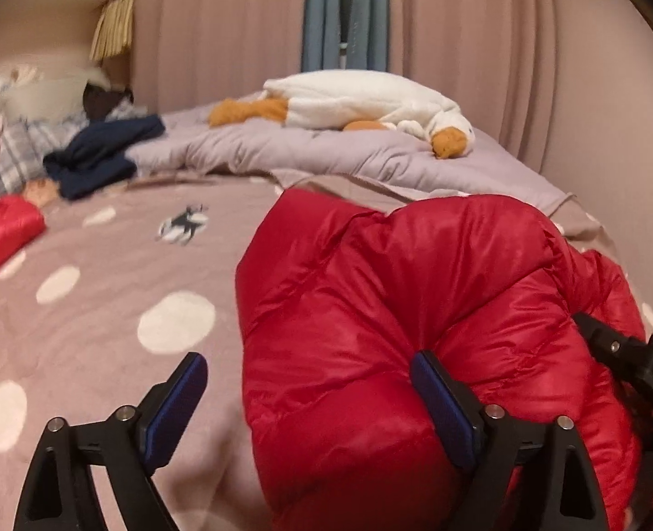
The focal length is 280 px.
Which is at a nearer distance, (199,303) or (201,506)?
(201,506)

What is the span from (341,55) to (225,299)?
1298 mm

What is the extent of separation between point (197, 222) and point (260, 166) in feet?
0.58

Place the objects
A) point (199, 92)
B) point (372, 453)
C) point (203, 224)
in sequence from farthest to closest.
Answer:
1. point (199, 92)
2. point (203, 224)
3. point (372, 453)

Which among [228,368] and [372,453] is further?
[228,368]

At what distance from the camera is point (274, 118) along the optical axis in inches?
24.13

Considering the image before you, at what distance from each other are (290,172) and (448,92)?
104.6cm

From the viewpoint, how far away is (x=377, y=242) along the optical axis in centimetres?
14.1

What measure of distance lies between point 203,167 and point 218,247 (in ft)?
0.93

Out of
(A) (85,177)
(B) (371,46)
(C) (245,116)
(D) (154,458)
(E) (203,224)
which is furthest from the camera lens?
(B) (371,46)

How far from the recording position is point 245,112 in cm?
64.1

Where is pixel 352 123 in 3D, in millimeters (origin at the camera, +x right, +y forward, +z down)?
(66, 616, -341)

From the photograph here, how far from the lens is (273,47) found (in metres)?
1.00

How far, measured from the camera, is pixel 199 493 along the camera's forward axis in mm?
103

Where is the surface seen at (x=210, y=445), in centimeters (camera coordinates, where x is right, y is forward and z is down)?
(-6.6, 12.9, 10.3)

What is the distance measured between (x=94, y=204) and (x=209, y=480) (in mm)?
536

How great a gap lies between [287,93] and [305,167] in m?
0.31

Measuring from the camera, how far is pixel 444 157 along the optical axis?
59.1cm

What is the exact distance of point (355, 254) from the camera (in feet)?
0.47

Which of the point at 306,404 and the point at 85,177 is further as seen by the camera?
the point at 85,177

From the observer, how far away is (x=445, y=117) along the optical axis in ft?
2.12

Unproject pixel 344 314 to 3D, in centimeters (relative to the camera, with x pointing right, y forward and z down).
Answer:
(0.8, 12.8, 2.3)

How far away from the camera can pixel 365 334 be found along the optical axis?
0.12m
